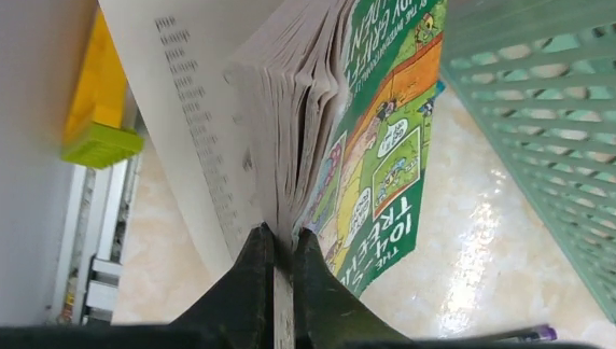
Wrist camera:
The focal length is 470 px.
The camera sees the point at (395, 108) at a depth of 17 cm.
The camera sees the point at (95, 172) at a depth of 35 cm.
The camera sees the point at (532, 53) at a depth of 20 cm.
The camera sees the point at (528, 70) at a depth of 21 cm.
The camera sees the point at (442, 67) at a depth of 30 cm.
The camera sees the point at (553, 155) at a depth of 25 cm.
